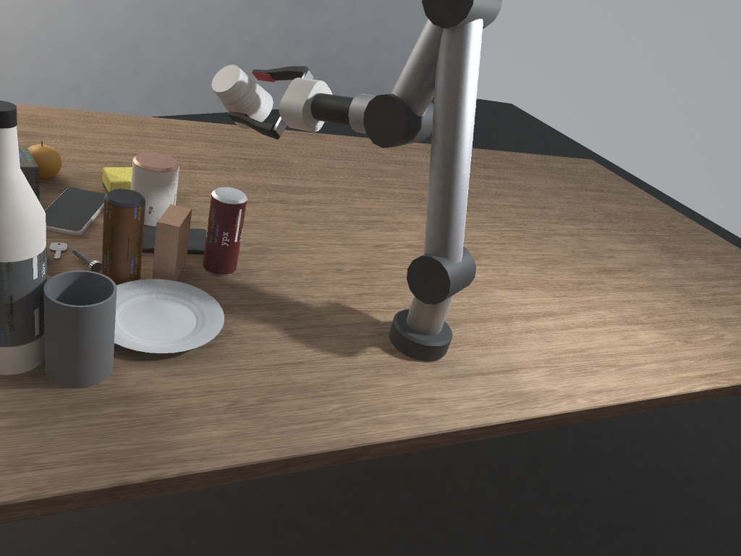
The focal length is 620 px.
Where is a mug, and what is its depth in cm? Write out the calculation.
Pixel: (79, 328)
Endpoints: (80, 271), (80, 388)
Size in the image = 388 − 271 = 117 px
True size ≈ 13.4 cm
Distance from the camera = focal length × true size ÷ size in the image = 620 × 13.4 ÷ 117 = 71.0 cm
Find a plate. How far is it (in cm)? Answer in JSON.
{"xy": [165, 316], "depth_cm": 85.9}
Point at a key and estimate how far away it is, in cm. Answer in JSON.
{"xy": [58, 249], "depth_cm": 93.5}
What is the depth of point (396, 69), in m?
5.325
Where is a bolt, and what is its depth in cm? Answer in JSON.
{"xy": [90, 263], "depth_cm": 90.2}
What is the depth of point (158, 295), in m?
0.892
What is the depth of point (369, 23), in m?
4.792
